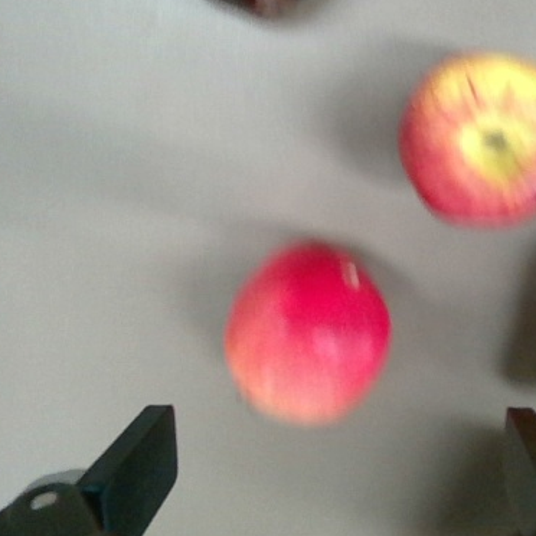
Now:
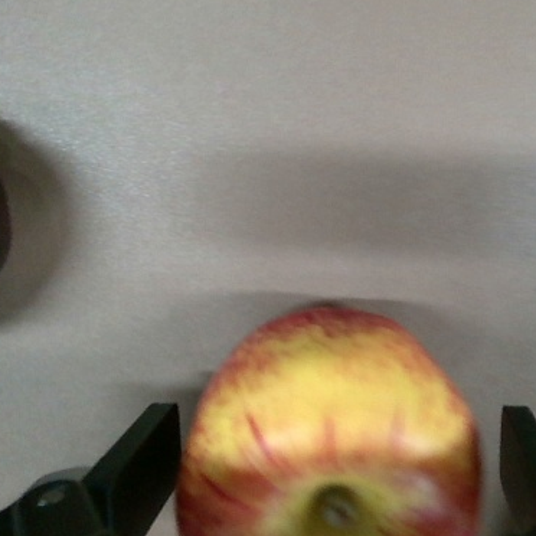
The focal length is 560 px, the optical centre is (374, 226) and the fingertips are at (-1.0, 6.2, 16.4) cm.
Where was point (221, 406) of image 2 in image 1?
[453, 72]
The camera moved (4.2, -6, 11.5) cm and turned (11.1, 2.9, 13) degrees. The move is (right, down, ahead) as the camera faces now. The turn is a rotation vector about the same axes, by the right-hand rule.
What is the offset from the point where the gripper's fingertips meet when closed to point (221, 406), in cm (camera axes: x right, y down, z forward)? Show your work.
In image 1: (453, 72)
Lens distortion: small
With the camera's turn undone = (453, 72) rotated by (-11.1, -2.9, -13) degrees = (399, 174)
Parallax in y = 174 - 406 = -232 px
Pixels from centre = 174 - 226 = -52 px
Depth = (focal length × move down - pixels from centre × move ahead) / parallax = (560 × (-6) - (-52) × 11.5) / (-232) = (-3360 - (-598)) / (-232) = -2762 / (-232) = 11.9 cm
Right of the camera = (x - centre x) × depth / focal length = (221 - 374) × 11.9 / 560 = -3.3 cm
Down from the camera = (y - centre y) × depth / focal length = (406 - 226) × 11.9 / 560 = 3.8 cm
Offset = (right, down, depth) - fingertips = (-3.3, 3.8, 11.9) - (-1.0, 6.2, 16.4) = (-2.3, -2.4, -4.5) cm
Between the fingers? no
